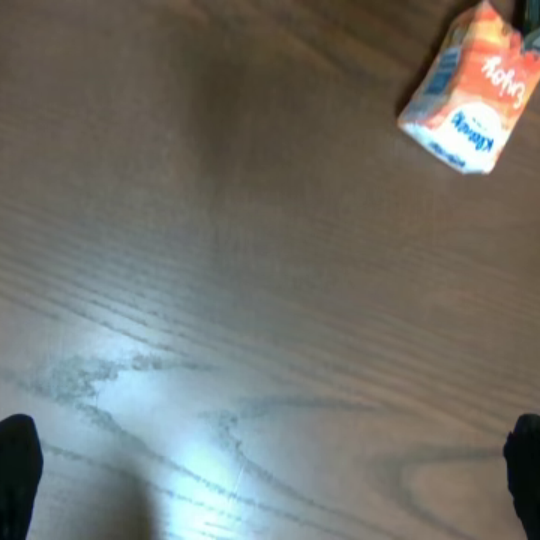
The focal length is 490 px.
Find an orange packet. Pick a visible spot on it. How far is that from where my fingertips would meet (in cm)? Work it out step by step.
Where the fingertips would meet: at (264, 443), depth ~ 9.5 cm
Orange packet: at (461, 114), depth ~ 24.5 cm
Ahead = object depth - fingertip depth = 24.5 - 9.5 = 15.0 cm
Right of the fingertips ~ 9.8 cm
Down from the fingertips ~ -11.3 cm
Total distance = sqrt(ahead**2 + right**2 + down**2) = sqrt(15.0**2 + 9.8**2 + (-11.3)**2) = 21.2 cm
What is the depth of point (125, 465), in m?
0.29
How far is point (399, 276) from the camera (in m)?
0.29
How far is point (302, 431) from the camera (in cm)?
30.1
